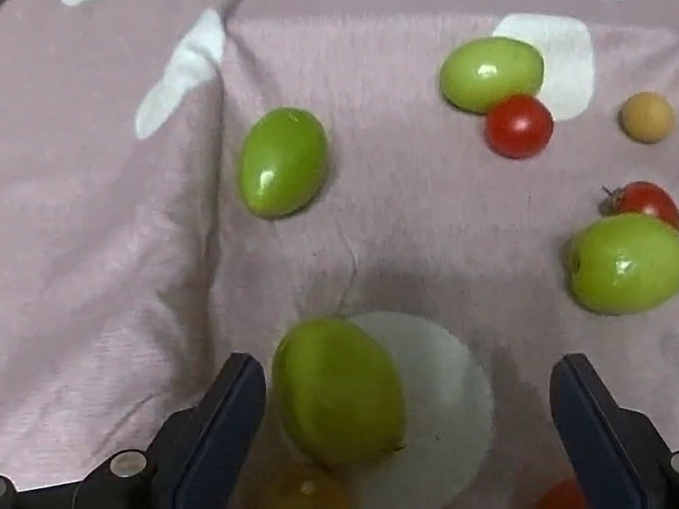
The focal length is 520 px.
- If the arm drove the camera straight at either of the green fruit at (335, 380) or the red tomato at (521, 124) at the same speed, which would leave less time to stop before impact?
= the green fruit
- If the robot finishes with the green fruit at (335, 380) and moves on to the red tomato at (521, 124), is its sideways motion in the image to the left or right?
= right
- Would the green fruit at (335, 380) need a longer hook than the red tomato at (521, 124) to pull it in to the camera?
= no
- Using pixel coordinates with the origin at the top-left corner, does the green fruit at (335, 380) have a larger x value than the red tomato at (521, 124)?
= no
